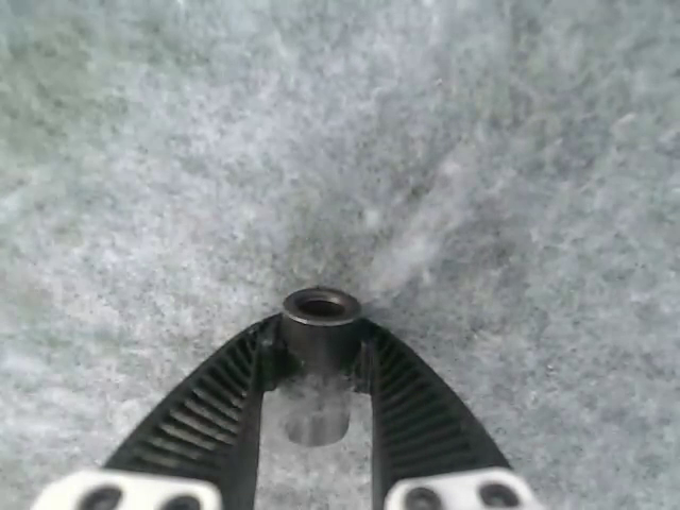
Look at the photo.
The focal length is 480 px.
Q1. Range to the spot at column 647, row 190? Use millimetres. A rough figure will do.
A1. 106 mm

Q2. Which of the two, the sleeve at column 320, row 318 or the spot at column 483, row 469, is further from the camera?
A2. the sleeve at column 320, row 318

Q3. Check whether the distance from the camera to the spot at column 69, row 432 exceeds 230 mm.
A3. nope

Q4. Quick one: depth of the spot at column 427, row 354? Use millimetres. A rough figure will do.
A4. 123 mm

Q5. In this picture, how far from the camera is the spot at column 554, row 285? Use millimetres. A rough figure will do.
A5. 115 mm

